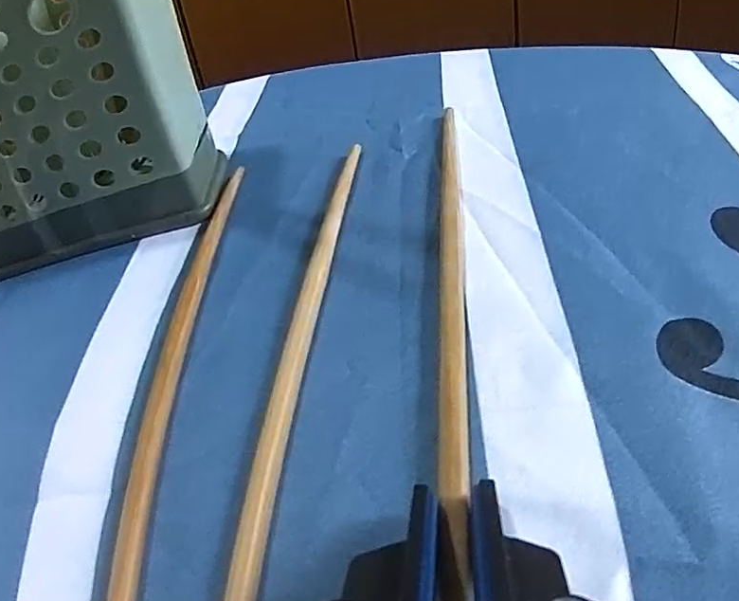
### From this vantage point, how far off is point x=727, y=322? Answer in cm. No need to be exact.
15cm from the camera.

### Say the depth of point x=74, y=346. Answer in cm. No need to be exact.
Looks like 19cm.

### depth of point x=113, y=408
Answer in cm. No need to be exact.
The depth is 17cm.

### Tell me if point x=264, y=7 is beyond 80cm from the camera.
yep

